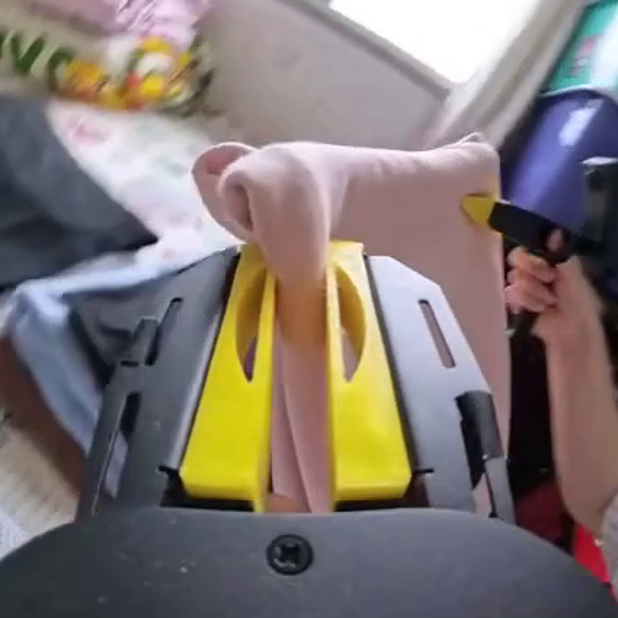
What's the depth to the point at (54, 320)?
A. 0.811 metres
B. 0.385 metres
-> B.
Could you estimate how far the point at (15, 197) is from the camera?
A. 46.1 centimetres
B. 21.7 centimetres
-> A.
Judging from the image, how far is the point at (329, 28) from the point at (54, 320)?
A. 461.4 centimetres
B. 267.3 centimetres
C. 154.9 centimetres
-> C.
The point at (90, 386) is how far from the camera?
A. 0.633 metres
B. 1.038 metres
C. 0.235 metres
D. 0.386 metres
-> D.
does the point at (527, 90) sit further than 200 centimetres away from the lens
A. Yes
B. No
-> B.
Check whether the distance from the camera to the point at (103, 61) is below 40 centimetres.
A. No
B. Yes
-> A.
